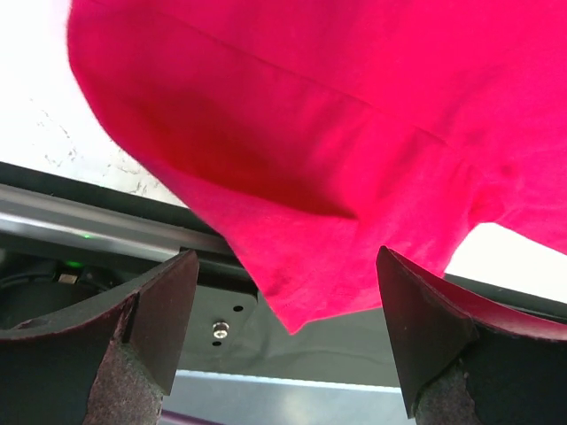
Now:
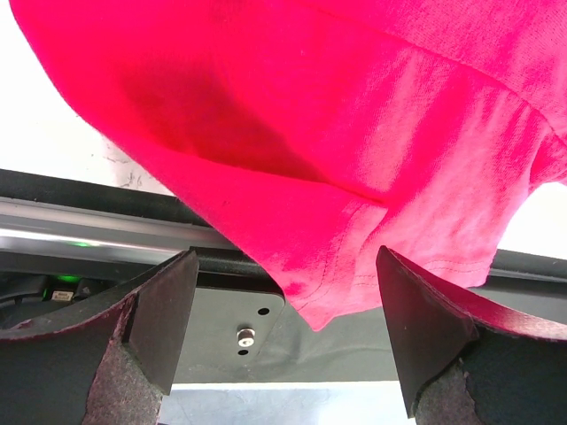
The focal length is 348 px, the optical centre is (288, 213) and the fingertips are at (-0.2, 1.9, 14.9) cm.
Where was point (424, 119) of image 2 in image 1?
[384, 163]
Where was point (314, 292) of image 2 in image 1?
[293, 295]
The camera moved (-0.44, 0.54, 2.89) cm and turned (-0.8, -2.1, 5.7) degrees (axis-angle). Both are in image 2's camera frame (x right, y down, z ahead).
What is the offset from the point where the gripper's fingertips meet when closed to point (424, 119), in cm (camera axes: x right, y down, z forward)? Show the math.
In image 1: (384, 163)
Lens distortion: small
Corrected for the turn = (384, 163) rotated by (0.8, 2.1, -5.7) degrees = (392, 147)
Disparity in x = 392 - 424 = -32 px
Pixels from centre = 392 - 288 = 104 px
Depth = (focal length · move right - pixels from centre · move ahead) / disparity = (348 · (-0.44) - 104 · 2.89) / (-32) = (-153.12 - 300.56) / (-32) = -453.68 / (-32) = 14.2 cm
Right of the camera = (x - centre x) · depth / focal length = (424 - 288) · 14.2 / 348 = 5.5 cm
Down from the camera = (y - centre y) · depth / focal length = (119 - 213) · 14.2 / 348 = -3.8 cm
From the fingertips = (right, down, depth) - fingertips = (5.5, -3.8, 14.2) - (-0.2, 1.9, 14.9) = (5.7, -5.7, -0.7) cm
Would the fingertips close on that exact spot? no
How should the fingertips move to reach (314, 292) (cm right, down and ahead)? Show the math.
In image 1: (293, 295)
Lens distortion: too large to triangulate
Depth by eye ≈ 17.4 cm
Right of the camera = (x - centre x) · depth / focal length = (314 - 288) · 17.4 / 348 = 1.3 cm
Down from the camera = (y - centre y) · depth / focal length = (292 - 213) · 17.4 / 348 = 3.9 cm
From the fingertips = (right, down, depth) - fingertips = (1.3, 3.9, 17.4) - (-0.2, 1.9, 14.9) = (1.5, 2.0, 2.5) cm
Would the fingertips close on that exact spot? no
